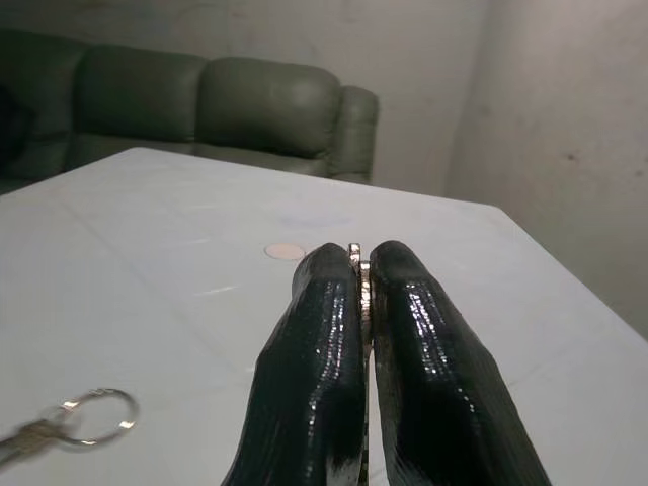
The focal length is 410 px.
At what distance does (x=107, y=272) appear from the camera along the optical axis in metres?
0.373

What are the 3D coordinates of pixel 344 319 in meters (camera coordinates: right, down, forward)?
(0.003, 0.013, 0.068)

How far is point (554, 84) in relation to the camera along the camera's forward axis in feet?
3.042

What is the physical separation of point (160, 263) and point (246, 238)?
0.364 ft

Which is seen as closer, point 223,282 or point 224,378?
point 224,378

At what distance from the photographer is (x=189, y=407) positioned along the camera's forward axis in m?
0.242

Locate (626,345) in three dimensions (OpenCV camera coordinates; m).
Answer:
(0.272, 0.096, 0.370)

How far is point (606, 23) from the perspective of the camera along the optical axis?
804mm

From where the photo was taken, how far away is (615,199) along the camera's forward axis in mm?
753

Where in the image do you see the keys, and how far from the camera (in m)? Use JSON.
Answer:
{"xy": [76, 419], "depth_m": 0.221}

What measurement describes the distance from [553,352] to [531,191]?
71.1 cm

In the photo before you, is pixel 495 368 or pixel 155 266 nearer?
pixel 495 368

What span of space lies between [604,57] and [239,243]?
80.7 centimetres

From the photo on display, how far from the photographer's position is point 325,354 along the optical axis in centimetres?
6.1

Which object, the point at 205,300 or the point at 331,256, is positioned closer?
the point at 331,256

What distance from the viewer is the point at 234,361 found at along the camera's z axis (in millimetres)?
286

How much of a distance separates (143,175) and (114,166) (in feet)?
0.251

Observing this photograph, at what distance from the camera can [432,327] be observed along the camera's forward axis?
0.067 m
